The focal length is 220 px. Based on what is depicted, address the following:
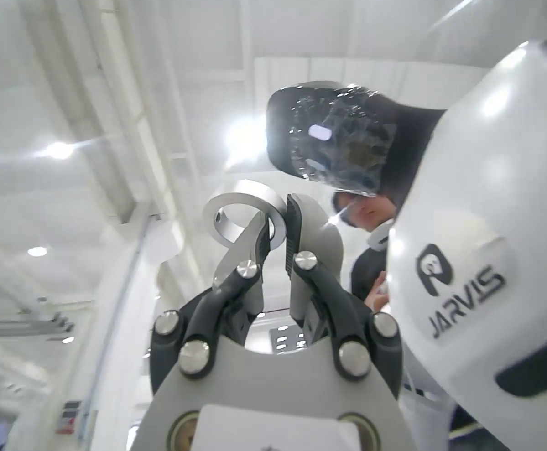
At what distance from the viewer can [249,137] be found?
4429 millimetres

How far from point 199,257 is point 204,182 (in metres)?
2.638

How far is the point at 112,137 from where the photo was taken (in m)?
3.705

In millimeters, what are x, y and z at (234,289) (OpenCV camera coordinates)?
(-13, 23, 82)

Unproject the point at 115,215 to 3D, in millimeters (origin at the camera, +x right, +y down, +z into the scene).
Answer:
(-3512, -223, 4780)

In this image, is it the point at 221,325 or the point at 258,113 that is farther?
the point at 258,113

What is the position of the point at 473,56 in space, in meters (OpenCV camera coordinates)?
(3.424, -2.858, 3.226)

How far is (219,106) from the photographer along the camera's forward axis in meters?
3.891

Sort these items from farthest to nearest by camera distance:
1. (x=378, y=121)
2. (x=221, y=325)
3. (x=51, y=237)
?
(x=51, y=237) → (x=378, y=121) → (x=221, y=325)

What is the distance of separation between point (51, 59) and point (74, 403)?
197.34 inches

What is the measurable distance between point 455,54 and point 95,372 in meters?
7.918

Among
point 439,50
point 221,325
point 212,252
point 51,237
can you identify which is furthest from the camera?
point 212,252

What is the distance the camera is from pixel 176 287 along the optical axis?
683.9 centimetres

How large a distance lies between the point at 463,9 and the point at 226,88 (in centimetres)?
388.8

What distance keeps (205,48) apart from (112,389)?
5.706m

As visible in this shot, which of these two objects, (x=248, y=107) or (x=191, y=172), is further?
(x=191, y=172)

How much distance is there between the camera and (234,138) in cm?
442.1

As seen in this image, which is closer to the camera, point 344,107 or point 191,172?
point 344,107

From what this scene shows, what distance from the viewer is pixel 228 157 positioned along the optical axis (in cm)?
473.6

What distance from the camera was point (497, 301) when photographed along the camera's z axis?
0.112m

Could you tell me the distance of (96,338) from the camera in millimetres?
3764

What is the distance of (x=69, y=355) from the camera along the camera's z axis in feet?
11.570

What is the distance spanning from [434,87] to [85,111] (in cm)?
623.0
